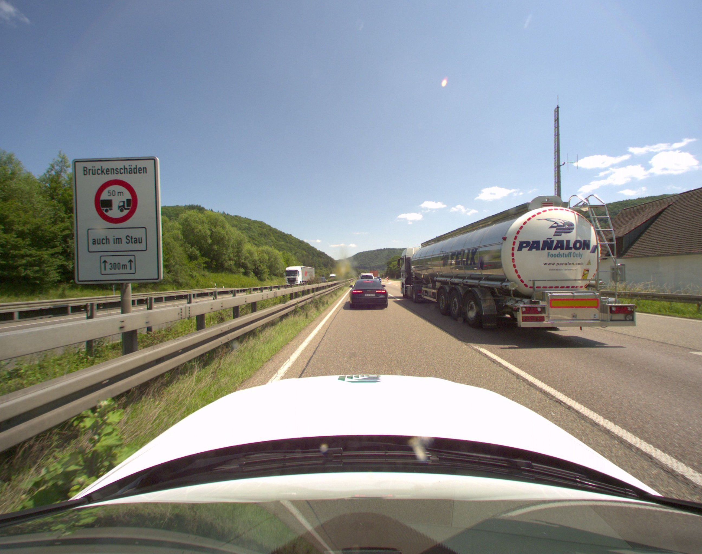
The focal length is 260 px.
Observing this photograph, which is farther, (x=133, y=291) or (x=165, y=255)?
(x=133, y=291)

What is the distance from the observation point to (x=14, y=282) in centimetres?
1992

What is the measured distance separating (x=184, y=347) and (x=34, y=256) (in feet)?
87.5

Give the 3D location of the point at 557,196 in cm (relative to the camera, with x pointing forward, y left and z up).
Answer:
(603, -463, 179)

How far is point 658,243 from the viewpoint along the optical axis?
54.1 feet

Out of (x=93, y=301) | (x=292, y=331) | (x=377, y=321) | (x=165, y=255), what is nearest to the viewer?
(x=165, y=255)

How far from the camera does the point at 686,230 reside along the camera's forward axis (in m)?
15.3

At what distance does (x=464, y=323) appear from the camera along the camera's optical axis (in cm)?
825

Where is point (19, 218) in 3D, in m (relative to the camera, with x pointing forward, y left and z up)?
(20.07, 25.67, 4.25)

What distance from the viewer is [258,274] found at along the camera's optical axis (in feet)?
218

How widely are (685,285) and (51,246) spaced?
4304 cm

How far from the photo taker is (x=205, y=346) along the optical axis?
12.9 feet

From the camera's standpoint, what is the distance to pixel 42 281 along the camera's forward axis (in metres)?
19.9

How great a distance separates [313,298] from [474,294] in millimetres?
7275

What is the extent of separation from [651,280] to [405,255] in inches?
616

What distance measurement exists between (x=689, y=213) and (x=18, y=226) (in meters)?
45.8

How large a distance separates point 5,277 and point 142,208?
26849 mm

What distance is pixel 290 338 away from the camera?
6.33 metres

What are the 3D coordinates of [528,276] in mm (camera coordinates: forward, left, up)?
(5833, -3834, -25)

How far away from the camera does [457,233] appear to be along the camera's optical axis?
10919 millimetres

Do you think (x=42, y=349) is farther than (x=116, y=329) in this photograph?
No

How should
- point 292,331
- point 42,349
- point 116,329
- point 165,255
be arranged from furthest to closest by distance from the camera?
point 292,331, point 165,255, point 116,329, point 42,349

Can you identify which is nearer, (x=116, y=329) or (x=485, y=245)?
(x=116, y=329)
